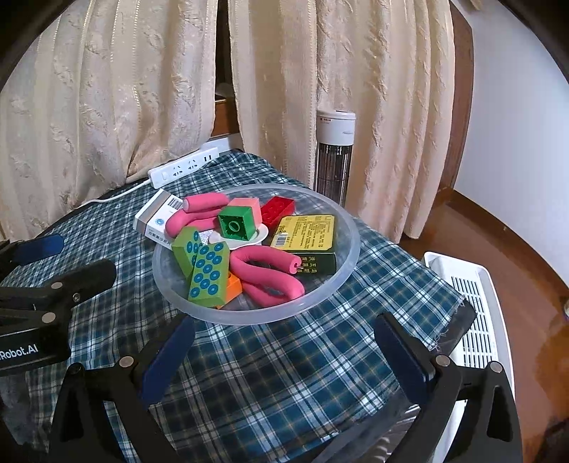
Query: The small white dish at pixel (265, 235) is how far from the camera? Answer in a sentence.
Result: Looking through the camera, the small white dish at pixel (265, 235) is about 23.0 centimetres away.
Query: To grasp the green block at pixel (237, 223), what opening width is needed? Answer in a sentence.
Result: Edge to edge, the green block at pixel (237, 223) spans 4.0 centimetres.
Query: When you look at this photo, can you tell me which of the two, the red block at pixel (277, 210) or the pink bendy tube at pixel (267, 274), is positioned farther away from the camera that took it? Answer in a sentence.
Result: Between the red block at pixel (277, 210) and the pink bendy tube at pixel (267, 274), the object deeper in the scene is the red block.
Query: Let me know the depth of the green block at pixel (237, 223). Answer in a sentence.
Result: The green block at pixel (237, 223) has a depth from the camera of 22.2 centimetres.
